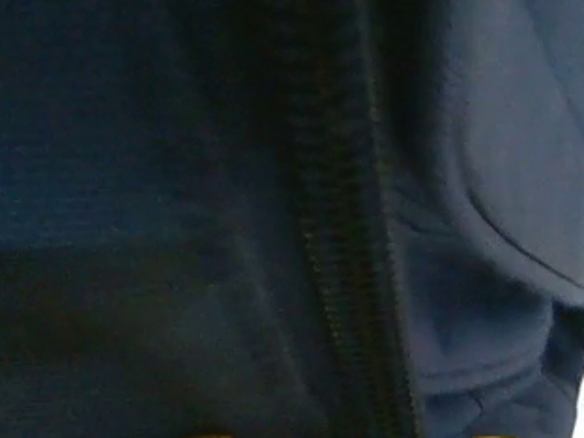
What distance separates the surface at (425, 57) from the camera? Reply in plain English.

The depth of the surface at (425, 57) is 8 centimeters.

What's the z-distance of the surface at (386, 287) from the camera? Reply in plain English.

The surface at (386, 287) sits 8 centimeters from the camera.

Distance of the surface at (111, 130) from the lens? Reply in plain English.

Seen from the camera, the surface at (111, 130) lies at a depth of 7 centimeters.

